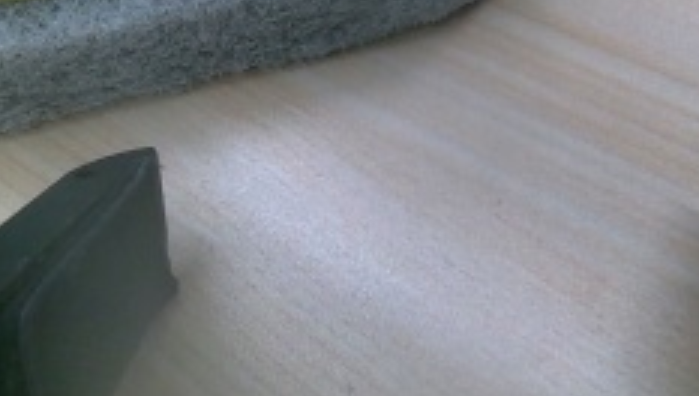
### How far is the spot at [355, 325] from where the picture was taken?
(a) 167mm
(b) 102mm
(b) 102mm

### Give me the range from the camera to the spot at [325, 367].
(a) 54mm
(b) 100mm
(b) 100mm

### How far is the spot at [55, 130] from me, looking through this camera?
(a) 187mm
(b) 296mm
(c) 468mm
(d) 118mm
(d) 118mm

### How far is the spot at [550, 181] located from the spot at [355, 325]?
(a) 150mm
(b) 41mm
(c) 78mm
(b) 41mm

### Tell me the distance from the viewpoint to the spot at [292, 82].
(a) 73mm
(b) 119mm
(b) 119mm

